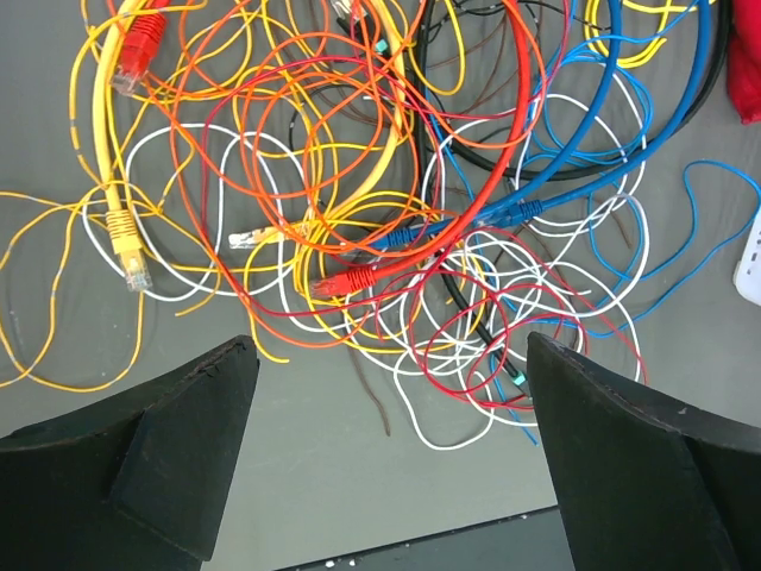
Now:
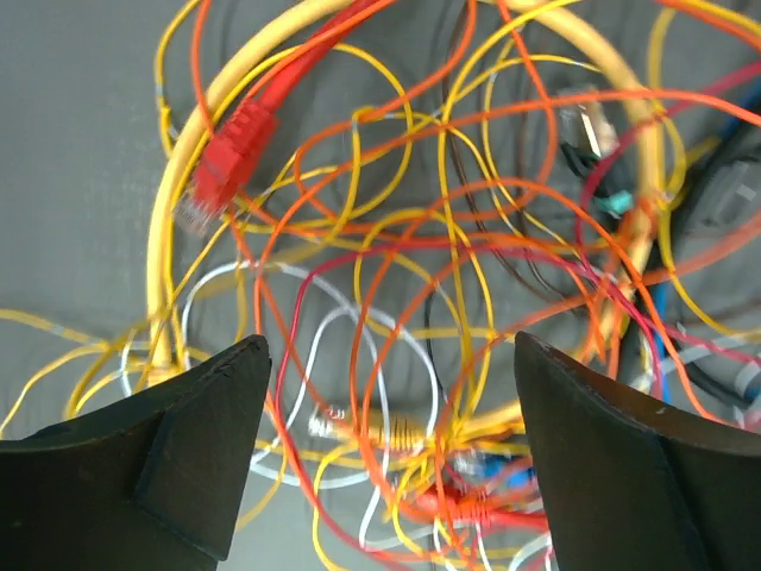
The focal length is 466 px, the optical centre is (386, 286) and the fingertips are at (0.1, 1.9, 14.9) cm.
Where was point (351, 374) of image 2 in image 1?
[251, 175]
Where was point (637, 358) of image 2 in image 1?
[425, 141]
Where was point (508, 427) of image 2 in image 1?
[360, 208]
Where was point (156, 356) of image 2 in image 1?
[109, 205]
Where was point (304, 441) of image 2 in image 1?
[230, 256]
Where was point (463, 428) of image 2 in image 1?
[333, 215]
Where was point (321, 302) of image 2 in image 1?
[220, 140]
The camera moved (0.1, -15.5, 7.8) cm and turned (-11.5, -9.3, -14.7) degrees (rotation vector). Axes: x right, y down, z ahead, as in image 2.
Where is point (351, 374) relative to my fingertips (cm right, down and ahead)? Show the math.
Match in image 1: (251, 175)
Lens distortion: small
With the camera's turn undone = (251, 175) rotated by (11.5, 9.3, 14.7) degrees = (368, 52)
Parallax in y = 52 - 374 = -322 px
Pixels from centre = 52 - 286 = -234 px
Depth = (focal length · move down - pixels from centre · move ahead) / parallax = (466 · (-15.5) - (-234) · 7.8) / (-322) = (-7223 - (-1825.2)) / (-322) = -5397.8 / (-322) = 16.8 cm
Right of the camera = (x - centre x) · depth / focal length = (351 - 386) · 16.8 / 466 = -1.3 cm
Down from the camera = (y - centre y) · depth / focal length = (374 - 286) · 16.8 / 466 = 3.2 cm
From the fingertips = (right, down, depth) - fingertips = (-1.3, 3.2, 16.8) - (0.1, 1.9, 14.9) = (-1.4, 1.3, 1.9) cm
Between the fingers? no
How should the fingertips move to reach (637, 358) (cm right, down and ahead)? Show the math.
Match in image 1: (425, 141)
Lens distortion: small
With the camera's turn undone = (425, 141) rotated by (11.5, 9.3, 14.7) degrees = (563, 51)
Parallax in y = 51 - 358 = -307 px
Pixels from centre = 51 - 286 = -235 px
Depth = (focal length · move down - pixels from centre · move ahead) / parallax = (466 · (-15.5) - (-235) · 7.8) / (-307) = (-7223 - (-1833)) / (-307) = -5390 / (-307) = 17.6 cm
Right of the camera = (x - centre x) · depth / focal length = (637 - 386) · 17.6 / 466 = 9.5 cm
Down from the camera = (y - centre y) · depth / focal length = (358 - 286) · 17.6 / 466 = 2.7 cm
From the fingertips = (right, down, depth) - fingertips = (9.5, 2.7, 17.6) - (0.1, 1.9, 14.9) = (9.4, 0.8, 2.7) cm
Between the fingers? no
